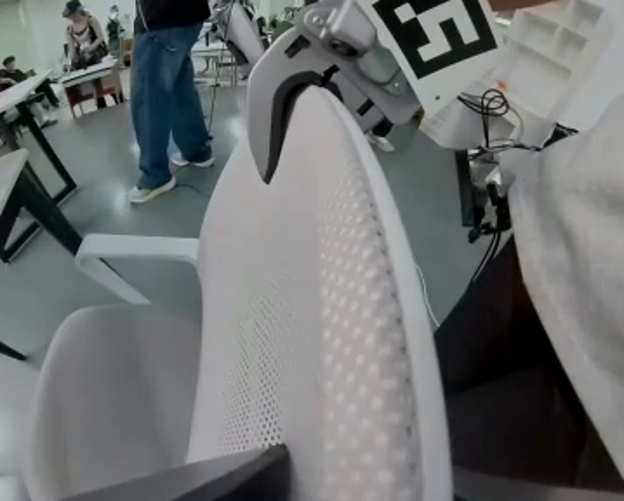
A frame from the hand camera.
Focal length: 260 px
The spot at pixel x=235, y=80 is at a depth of 127 inches.
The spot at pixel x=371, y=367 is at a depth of 3 inches.
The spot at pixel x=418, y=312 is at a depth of 3 inches.
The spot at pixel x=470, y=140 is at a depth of 98 inches.
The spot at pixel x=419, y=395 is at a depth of 2 inches.
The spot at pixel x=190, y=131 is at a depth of 61 inches.
